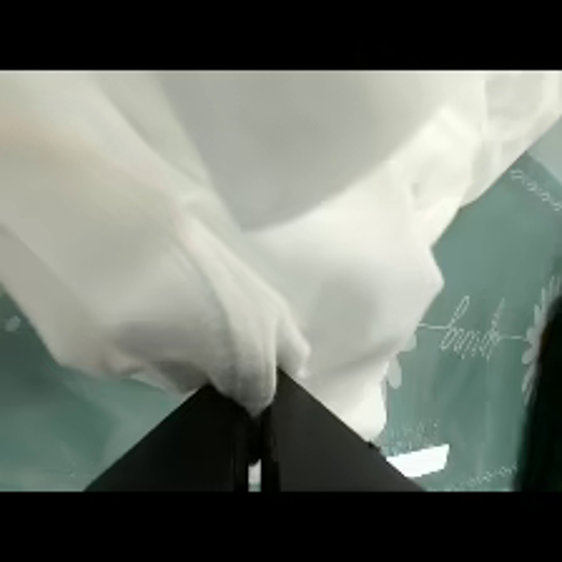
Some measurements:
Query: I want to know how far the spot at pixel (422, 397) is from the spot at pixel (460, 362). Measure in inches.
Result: 1.9 in
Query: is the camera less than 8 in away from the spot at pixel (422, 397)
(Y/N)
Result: N
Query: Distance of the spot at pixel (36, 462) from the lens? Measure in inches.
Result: 6.8 in
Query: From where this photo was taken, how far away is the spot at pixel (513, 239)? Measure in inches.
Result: 16.3 in
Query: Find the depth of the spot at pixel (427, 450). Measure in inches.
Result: 14.5 in
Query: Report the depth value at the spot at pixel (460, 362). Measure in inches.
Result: 15.1 in
